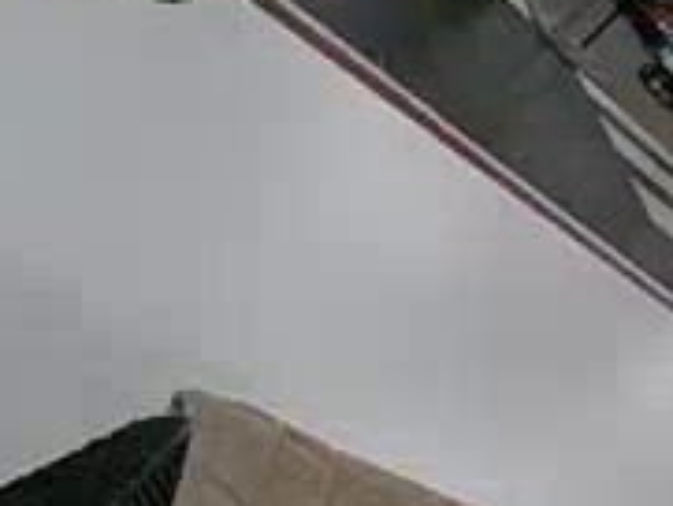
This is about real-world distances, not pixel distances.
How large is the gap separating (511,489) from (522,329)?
164 mm

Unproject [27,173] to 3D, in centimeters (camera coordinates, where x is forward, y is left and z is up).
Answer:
(37.4, 12.7, 3.5)

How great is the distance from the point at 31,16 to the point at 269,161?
14.6cm

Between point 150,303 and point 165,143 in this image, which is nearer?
point 150,303

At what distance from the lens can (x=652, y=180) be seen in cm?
544.5

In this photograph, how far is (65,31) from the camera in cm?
46.1

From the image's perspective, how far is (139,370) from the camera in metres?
0.340

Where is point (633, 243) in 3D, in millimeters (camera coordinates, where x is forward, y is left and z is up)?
(4033, -1554, 42)

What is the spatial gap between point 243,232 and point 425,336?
12.7cm

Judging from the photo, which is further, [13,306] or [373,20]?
[373,20]

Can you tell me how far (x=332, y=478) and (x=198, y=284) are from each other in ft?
0.385

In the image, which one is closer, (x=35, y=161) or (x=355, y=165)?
(x=35, y=161)

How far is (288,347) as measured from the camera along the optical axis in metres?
0.405

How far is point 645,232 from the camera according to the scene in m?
4.356

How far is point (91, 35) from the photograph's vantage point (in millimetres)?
477

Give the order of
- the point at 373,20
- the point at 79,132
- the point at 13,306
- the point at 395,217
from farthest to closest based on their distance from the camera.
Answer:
1. the point at 373,20
2. the point at 395,217
3. the point at 79,132
4. the point at 13,306

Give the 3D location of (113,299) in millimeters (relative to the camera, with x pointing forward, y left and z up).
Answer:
(357, 88, -18)

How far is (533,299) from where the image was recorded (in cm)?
62.6

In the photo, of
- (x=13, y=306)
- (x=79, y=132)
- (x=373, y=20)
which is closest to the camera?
(x=13, y=306)

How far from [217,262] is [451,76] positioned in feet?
12.039

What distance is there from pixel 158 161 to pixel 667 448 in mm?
428

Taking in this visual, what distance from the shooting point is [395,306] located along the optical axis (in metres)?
0.491

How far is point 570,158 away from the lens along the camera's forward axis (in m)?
4.396
